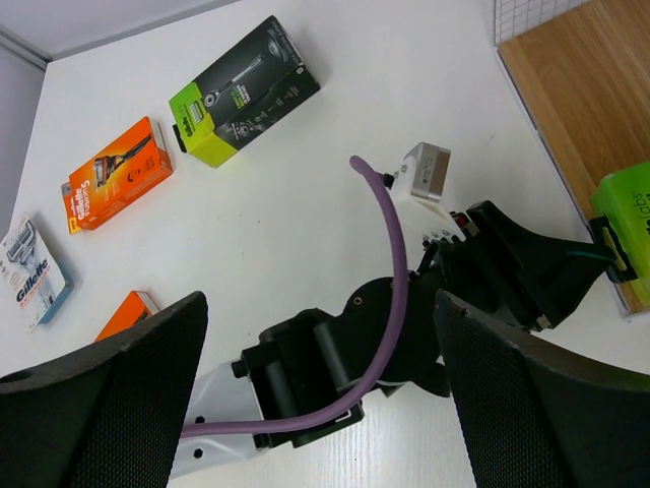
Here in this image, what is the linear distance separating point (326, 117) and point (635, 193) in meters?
0.326

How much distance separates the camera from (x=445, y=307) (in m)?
0.137

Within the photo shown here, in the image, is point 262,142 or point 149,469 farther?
point 262,142

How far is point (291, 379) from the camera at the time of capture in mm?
249

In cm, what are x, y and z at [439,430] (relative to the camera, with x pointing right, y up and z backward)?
(10.8, -17.3, -36.7)

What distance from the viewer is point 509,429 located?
0.090 m

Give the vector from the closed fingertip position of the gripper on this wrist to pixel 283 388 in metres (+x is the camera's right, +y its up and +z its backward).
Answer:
(-0.023, -0.069, -0.098)

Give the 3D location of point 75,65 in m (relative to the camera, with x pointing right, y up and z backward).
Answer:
(-0.469, 0.339, -0.743)

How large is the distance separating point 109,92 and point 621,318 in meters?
0.787

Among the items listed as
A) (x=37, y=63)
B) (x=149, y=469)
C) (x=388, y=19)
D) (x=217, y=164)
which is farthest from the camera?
(x=37, y=63)

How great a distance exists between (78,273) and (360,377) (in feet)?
1.880

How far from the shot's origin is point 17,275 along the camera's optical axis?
64.2 centimetres

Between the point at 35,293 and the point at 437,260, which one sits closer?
the point at 437,260

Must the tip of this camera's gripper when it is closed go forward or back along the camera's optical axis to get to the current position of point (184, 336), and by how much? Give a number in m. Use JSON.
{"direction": "back", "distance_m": 0.025}

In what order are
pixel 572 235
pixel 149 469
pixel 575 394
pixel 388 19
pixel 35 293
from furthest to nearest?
pixel 35 293 → pixel 388 19 → pixel 572 235 → pixel 149 469 → pixel 575 394

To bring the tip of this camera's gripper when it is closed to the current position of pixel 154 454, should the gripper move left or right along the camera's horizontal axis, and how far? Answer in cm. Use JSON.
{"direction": "left", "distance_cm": 4.2}

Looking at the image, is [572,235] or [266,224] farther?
[266,224]

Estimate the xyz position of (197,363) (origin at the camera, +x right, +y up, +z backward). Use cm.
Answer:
(-4.4, -4.1, -13.7)

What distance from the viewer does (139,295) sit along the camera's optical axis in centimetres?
52.6

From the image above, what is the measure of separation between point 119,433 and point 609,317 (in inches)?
14.96

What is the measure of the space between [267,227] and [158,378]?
39.1cm

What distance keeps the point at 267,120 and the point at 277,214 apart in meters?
0.124

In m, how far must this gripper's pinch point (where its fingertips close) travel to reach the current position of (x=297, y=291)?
0.310

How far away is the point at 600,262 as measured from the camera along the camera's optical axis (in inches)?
11.33

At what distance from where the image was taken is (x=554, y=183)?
373 mm

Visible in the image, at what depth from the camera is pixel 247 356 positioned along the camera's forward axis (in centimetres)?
25.5

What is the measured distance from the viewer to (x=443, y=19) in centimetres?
45.7
